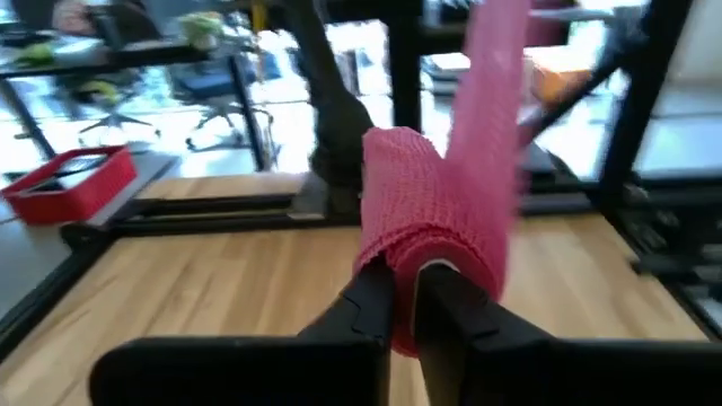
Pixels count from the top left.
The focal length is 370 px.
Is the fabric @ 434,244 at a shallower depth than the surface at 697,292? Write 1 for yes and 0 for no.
1

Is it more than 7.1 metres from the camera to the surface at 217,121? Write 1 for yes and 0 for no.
0

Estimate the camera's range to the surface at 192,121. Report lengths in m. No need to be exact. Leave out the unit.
2.98

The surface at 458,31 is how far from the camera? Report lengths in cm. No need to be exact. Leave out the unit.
73

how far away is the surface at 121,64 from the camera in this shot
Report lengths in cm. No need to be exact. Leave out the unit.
166

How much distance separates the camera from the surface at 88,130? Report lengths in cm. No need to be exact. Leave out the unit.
294

